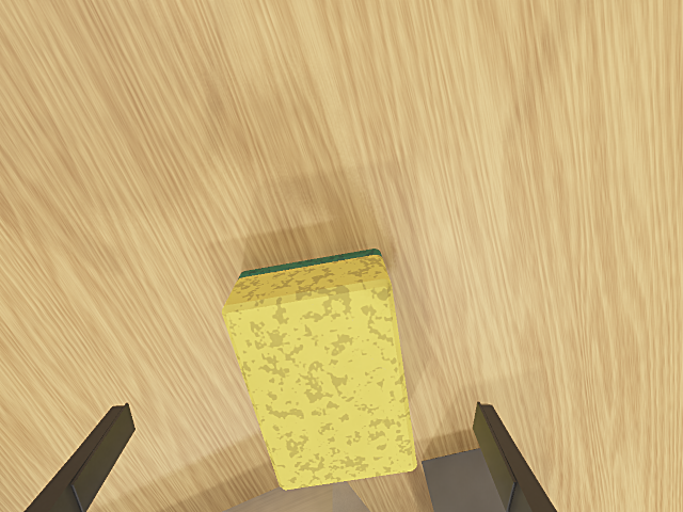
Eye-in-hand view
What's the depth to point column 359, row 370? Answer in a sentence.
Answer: The depth is 147mm.
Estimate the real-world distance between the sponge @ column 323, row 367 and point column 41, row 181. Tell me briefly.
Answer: ~130mm
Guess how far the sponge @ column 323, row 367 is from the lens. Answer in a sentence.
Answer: The depth is 146mm.
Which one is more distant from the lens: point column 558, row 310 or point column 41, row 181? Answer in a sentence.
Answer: My answer is point column 558, row 310.
